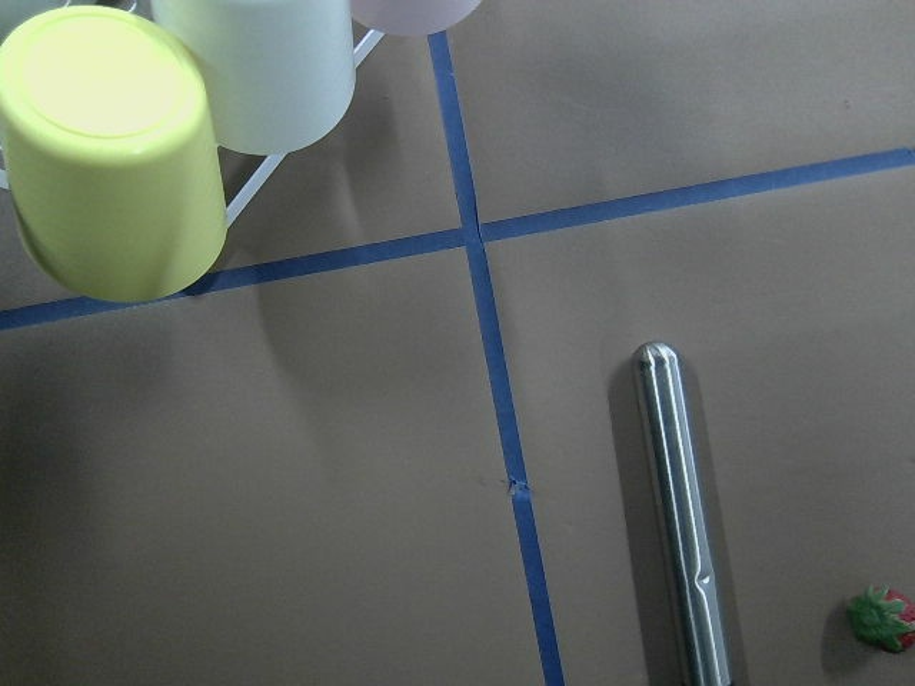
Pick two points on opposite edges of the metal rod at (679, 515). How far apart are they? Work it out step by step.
Physical size ≈ 1.9 cm
Endpoints: (665, 518), (703, 512)
Apparent size = √((703 - 665)² + (518 - 512)²) = 38 px
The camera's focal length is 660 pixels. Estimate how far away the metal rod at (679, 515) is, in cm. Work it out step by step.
Distance = focal length · physical size / apparent size = 660 · 1.9 / 38 = 33.0 cm
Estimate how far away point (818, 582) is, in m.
0.35
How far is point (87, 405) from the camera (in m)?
0.34
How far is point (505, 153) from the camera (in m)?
0.34
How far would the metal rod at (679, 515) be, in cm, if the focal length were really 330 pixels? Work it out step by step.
Distance = focal length · physical size / apparent size = 330 · 1.9 / 38 = 16.5 cm
